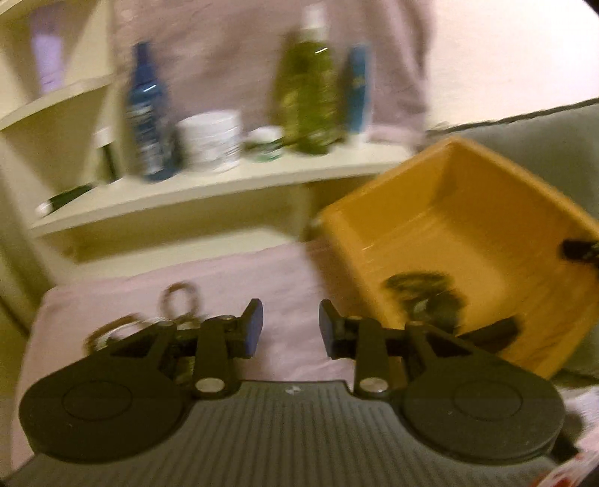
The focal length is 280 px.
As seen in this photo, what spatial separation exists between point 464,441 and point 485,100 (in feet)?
2.155

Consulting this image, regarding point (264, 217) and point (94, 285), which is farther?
point (264, 217)

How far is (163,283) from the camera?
28.7cm

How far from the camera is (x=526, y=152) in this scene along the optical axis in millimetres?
249

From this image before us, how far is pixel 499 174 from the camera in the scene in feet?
0.788

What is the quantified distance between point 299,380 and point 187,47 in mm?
351

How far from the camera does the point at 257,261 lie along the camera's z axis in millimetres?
316

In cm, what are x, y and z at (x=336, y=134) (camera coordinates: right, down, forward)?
(5.9, -14.1, 35.9)

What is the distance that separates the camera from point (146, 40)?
0.728 ft

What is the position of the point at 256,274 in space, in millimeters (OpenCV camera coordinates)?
(-39, 39, 299)

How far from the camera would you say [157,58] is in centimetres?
24.0

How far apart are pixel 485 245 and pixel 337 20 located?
1.054 feet

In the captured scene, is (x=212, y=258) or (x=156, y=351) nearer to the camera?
(x=156, y=351)

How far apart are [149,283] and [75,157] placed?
0.656 ft

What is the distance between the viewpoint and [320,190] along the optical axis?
1.046 feet

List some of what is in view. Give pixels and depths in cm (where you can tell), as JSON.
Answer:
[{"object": "brown bead necklace", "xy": [176, 300]}, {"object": "pink cloth", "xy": [285, 273], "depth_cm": 30.0}, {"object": "tray", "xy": [467, 210], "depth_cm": 30.3}]

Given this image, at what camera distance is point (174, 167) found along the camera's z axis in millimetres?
286

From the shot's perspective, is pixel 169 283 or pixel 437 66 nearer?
pixel 169 283
